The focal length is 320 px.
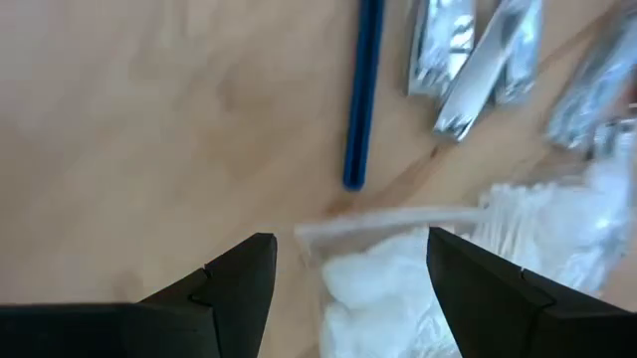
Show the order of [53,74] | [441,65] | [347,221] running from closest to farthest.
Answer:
[53,74] < [441,65] < [347,221]

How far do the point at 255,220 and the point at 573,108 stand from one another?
7.49 inches

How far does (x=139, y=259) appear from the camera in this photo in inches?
5.80

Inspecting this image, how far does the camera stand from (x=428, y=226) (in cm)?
18.2

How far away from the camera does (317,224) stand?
165mm

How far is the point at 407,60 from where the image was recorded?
0.154m

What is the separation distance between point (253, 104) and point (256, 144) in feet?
0.058

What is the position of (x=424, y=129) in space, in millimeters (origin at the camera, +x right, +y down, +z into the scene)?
(53, -27, 166)

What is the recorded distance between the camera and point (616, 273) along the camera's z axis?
23.6 cm

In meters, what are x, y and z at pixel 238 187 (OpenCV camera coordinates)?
(-0.039, 0.002, 0.150)

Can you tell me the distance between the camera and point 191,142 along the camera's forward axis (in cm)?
14.0

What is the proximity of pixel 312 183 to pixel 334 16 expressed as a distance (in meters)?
0.076

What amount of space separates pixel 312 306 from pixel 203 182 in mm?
90

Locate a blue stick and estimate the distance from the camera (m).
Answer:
[363, 89], 0.149 m

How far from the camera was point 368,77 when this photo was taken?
0.485ft

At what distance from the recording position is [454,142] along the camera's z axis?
172 millimetres

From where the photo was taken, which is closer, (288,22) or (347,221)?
(288,22)

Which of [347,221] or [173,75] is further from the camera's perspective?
[347,221]
